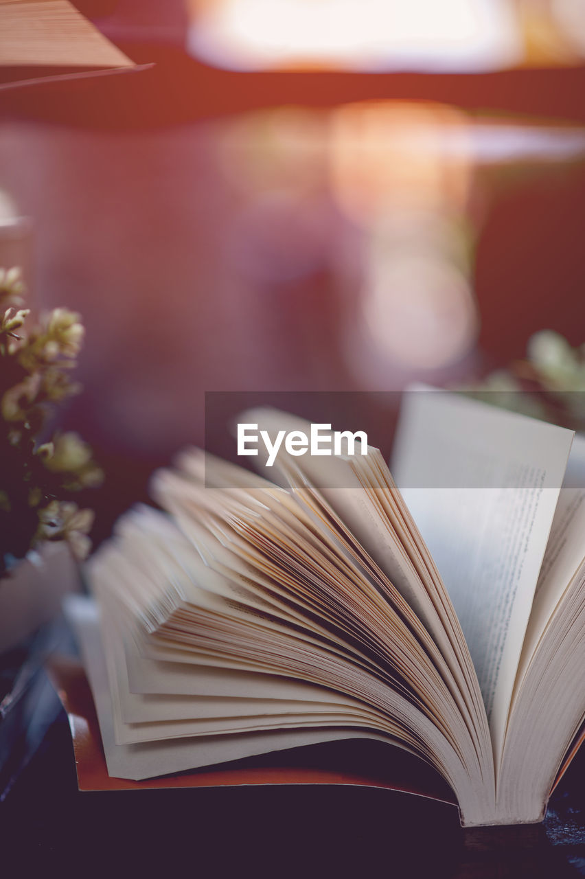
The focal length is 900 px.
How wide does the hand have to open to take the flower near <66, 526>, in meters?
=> 0.022m
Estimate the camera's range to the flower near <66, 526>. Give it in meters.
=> 0.328m
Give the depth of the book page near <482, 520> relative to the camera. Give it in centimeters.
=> 33.0cm
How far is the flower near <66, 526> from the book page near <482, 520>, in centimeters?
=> 15.1cm
